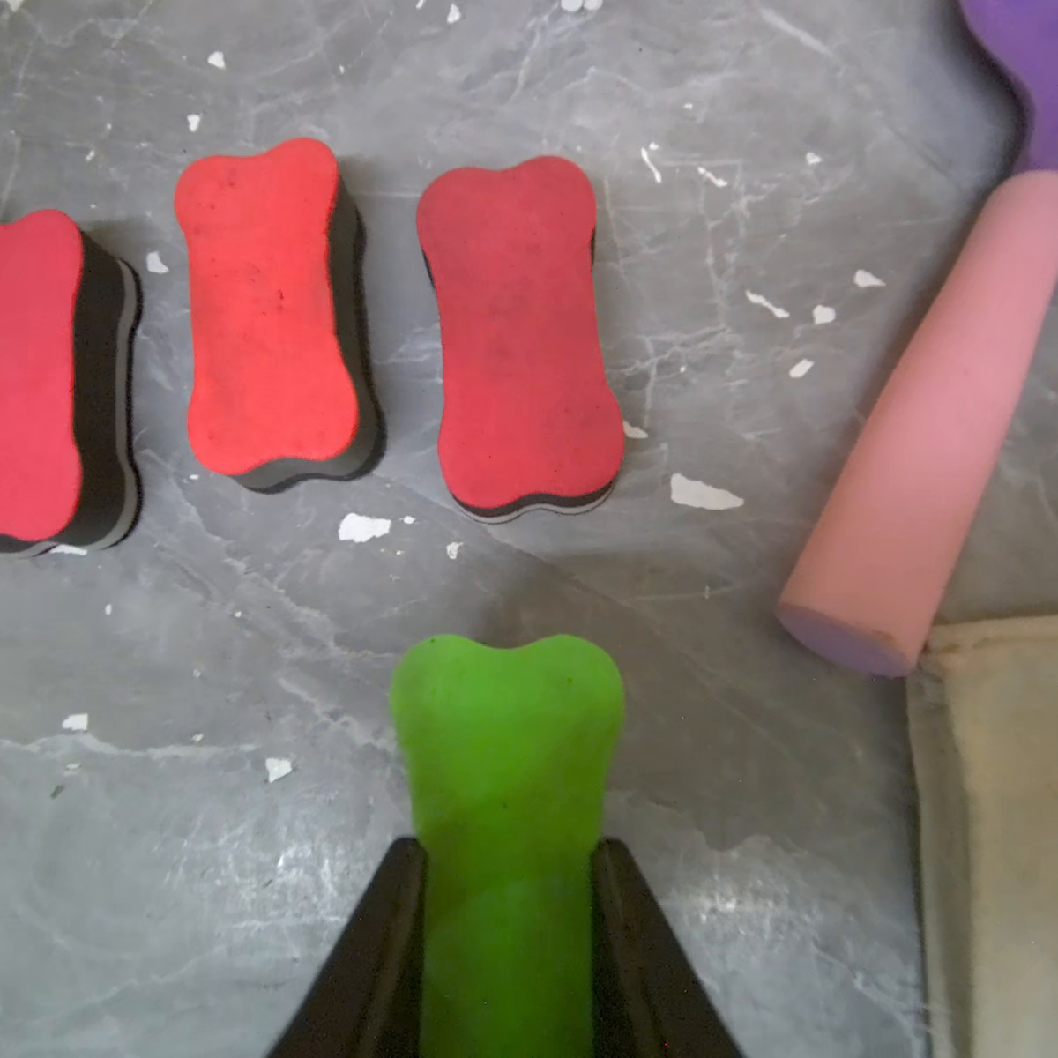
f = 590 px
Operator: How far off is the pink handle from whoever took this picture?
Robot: Roughly 11.3 cm.
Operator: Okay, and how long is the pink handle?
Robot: Approximately 10.5 cm.
